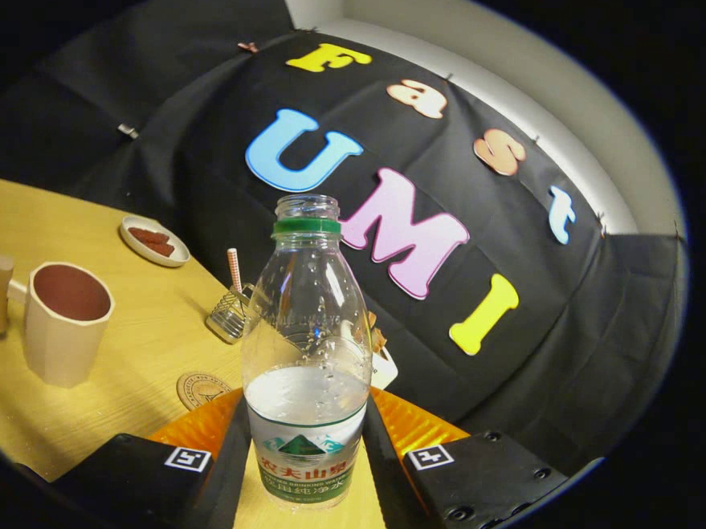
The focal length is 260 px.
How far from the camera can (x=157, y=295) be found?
0.36 meters

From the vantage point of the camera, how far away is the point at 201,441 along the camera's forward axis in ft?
0.22

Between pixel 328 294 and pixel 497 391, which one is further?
pixel 497 391

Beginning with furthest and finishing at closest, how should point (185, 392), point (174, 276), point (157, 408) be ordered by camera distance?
point (174, 276) > point (185, 392) > point (157, 408)

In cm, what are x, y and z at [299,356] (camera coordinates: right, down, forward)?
(-2.0, 4.1, 9.6)

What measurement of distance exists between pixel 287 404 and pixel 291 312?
0.04 metres

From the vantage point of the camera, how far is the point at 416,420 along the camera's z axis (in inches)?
3.84

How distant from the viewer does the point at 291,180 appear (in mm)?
696

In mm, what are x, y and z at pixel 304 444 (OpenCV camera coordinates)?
(-17, 87, 85)

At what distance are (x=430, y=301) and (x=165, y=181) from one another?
940 mm

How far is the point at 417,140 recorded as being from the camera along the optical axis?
745 millimetres

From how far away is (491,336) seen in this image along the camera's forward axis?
74.1 cm

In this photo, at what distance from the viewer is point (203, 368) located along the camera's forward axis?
0.930 ft

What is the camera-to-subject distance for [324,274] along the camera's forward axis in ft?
0.35

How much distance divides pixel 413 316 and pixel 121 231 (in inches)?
31.18

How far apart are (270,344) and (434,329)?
27.68 inches

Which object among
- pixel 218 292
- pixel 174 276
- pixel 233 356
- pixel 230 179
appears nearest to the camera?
pixel 233 356

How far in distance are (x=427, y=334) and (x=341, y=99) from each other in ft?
2.95

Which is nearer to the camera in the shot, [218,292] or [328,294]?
[328,294]

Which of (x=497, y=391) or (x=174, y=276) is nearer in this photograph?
(x=174, y=276)

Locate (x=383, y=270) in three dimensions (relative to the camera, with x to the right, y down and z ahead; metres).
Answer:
(0.083, 0.017, 0.709)

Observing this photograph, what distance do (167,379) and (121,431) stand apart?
11.1 cm

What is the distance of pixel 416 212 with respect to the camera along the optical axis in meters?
0.73
